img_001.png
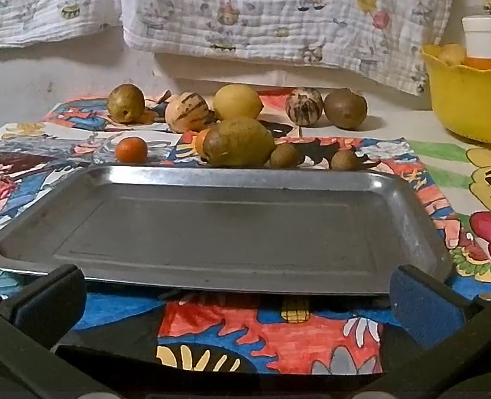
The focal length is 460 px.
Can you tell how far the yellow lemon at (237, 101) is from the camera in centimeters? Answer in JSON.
{"result_cm": 58}
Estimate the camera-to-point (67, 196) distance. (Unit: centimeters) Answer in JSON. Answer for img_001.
{"result_cm": 39}
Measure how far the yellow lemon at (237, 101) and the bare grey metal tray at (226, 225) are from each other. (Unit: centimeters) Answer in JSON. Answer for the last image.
{"result_cm": 26}
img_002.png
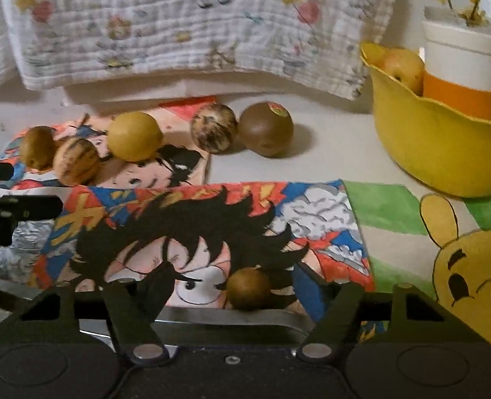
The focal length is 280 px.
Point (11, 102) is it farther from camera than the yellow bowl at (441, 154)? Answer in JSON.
{"result": true}
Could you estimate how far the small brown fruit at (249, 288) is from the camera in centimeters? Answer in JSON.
{"result_cm": 16}
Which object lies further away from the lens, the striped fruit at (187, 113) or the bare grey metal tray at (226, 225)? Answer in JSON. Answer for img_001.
{"result": "striped fruit"}
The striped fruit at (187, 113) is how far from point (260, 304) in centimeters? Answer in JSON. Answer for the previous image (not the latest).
{"result_cm": 34}
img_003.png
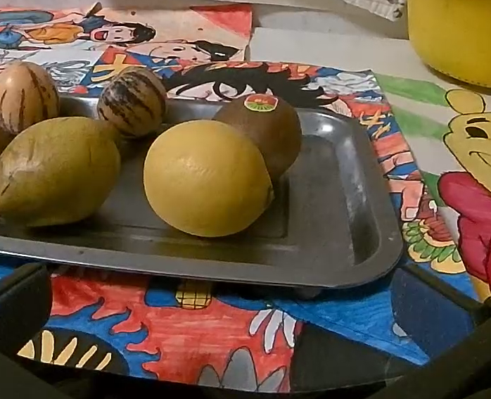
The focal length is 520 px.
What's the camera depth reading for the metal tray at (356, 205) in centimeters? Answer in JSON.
{"result_cm": 28}
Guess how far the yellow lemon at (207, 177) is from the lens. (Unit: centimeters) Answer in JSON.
{"result_cm": 24}
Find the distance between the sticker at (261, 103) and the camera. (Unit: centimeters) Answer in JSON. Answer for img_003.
{"result_cm": 29}
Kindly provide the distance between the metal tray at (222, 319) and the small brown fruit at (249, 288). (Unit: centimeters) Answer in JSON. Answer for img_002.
{"result_cm": 2}
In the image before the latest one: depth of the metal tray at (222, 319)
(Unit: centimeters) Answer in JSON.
{"result_cm": 15}
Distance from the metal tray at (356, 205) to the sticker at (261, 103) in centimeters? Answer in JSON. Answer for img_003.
{"result_cm": 8}
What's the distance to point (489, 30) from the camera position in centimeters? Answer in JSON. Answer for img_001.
{"result_cm": 46}
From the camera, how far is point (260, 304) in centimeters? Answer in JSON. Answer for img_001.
{"result_cm": 27}
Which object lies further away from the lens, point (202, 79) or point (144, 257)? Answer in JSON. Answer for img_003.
{"result": "point (202, 79)"}
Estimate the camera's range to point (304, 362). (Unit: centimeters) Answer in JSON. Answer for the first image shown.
{"result_cm": 22}
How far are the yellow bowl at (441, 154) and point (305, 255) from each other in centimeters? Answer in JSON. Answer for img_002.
{"result_cm": 14}
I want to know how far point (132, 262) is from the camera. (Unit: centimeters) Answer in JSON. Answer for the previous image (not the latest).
{"result_cm": 20}
